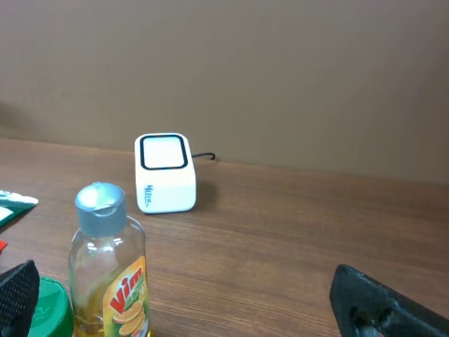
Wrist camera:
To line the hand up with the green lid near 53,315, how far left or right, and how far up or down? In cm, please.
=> Move 9.0 centimeters left and 10.6 centimeters down.
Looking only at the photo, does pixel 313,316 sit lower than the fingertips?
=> Yes.
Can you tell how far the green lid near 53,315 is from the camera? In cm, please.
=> Roughly 20.6 centimeters.
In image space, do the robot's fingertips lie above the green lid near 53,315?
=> Yes.
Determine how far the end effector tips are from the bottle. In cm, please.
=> Roughly 11.8 centimeters.
